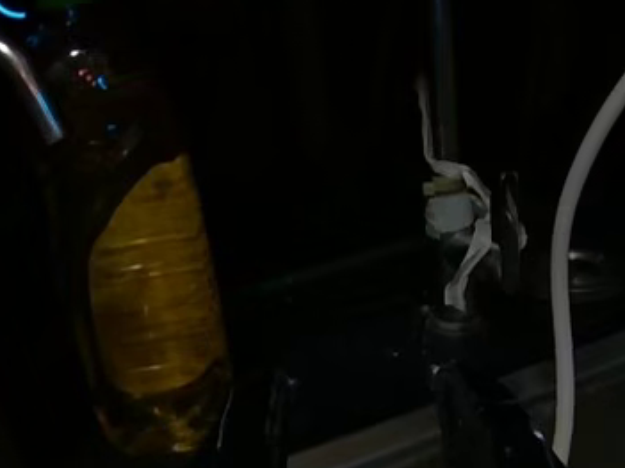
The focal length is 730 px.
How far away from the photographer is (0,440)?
0.34m

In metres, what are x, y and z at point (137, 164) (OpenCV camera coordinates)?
(-0.086, -0.034, 0.362)

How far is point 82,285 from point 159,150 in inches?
3.20

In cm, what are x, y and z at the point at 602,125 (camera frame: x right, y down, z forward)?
(15.8, -5.8, 39.9)

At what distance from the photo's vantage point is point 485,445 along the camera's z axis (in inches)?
3.38

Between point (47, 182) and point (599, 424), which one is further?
point (599, 424)

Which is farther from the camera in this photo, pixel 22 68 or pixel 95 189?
pixel 95 189

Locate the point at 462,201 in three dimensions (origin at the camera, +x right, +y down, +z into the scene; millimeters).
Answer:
(90, -19, 438)

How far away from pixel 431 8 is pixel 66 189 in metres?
0.23

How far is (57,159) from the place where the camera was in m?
0.34

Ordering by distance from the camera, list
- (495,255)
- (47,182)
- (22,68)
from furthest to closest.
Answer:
(495,255), (47,182), (22,68)

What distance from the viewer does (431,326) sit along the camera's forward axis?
19.28 inches

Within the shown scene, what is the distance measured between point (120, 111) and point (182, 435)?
182 mm

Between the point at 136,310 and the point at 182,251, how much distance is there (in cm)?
4.0

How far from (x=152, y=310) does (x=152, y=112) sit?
10.4 cm

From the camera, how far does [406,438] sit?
42.3 centimetres

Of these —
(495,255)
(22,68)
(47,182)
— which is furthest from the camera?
(495,255)

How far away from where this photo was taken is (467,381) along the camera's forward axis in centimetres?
10.3

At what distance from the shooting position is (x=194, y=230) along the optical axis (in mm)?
384

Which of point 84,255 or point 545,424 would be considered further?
point 545,424

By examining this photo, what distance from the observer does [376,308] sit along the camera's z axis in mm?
506

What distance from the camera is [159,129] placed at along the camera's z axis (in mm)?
365

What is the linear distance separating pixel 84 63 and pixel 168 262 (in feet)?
0.35
